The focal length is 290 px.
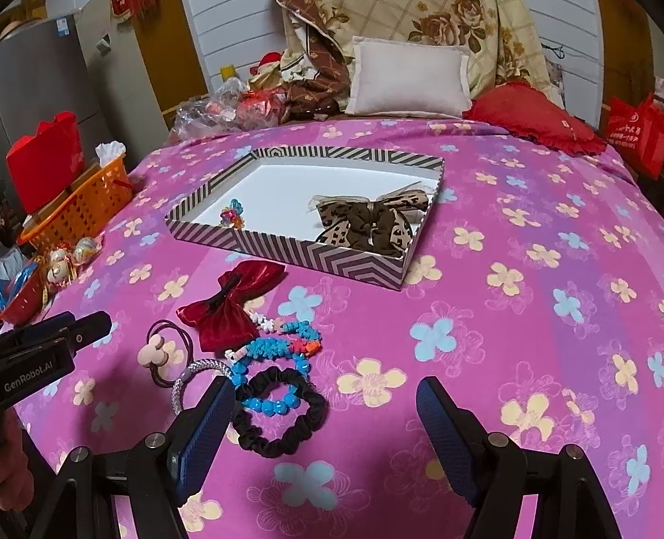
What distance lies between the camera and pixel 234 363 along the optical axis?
0.204 metres

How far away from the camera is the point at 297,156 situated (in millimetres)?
466

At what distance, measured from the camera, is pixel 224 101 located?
90.7 centimetres

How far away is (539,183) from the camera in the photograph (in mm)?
374

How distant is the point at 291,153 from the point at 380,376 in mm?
401

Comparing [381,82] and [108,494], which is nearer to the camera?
[108,494]

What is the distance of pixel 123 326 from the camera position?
0.265 m

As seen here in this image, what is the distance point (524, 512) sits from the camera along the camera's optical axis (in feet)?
0.330

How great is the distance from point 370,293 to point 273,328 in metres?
0.087

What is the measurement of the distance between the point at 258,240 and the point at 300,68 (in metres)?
0.948

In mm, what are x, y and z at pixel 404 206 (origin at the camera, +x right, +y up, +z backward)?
(76, 67, -294)

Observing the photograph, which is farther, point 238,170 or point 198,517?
point 238,170

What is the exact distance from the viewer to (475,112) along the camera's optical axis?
0.693 meters

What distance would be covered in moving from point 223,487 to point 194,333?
14.5 centimetres

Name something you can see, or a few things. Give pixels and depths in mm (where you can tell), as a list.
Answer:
- orange basket (84,207): 445 mm
- black scrunchie (279,416): 178 mm
- silver bracelet (199,376)
- pink mouse-shaped hair tie (154,355)
- striped box (300,254): 270 mm
- small colourful hair tie (232,217)

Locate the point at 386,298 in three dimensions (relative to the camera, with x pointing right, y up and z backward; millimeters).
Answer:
(46, -24, -243)

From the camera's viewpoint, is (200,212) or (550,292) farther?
(200,212)

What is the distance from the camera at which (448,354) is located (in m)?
0.195
